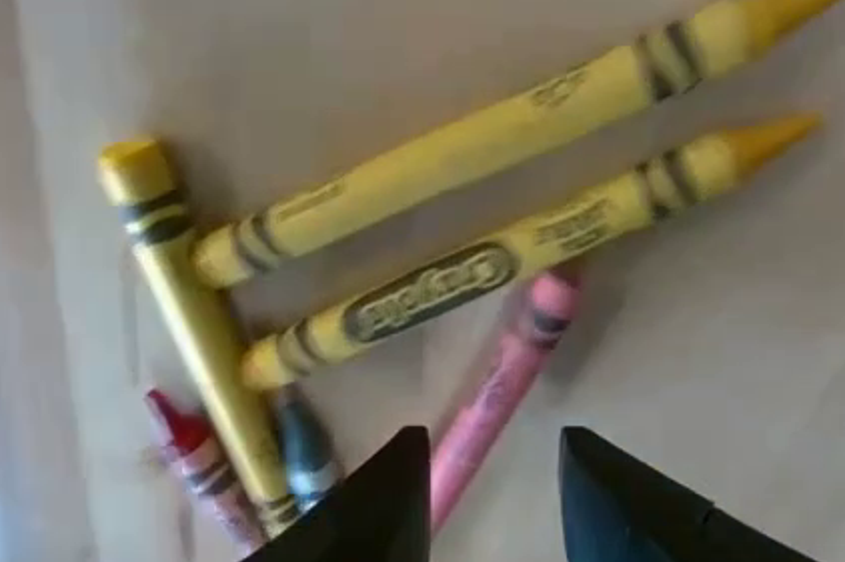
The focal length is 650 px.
deeper of the red crayon at <191, 449> and the yellow crayon at <699, 171>:
red crayon
the pink crayon at <529, 339> range from camera (millimetres):
108
the yellow crayon at <699, 171> longest dimension (millimetres):
95
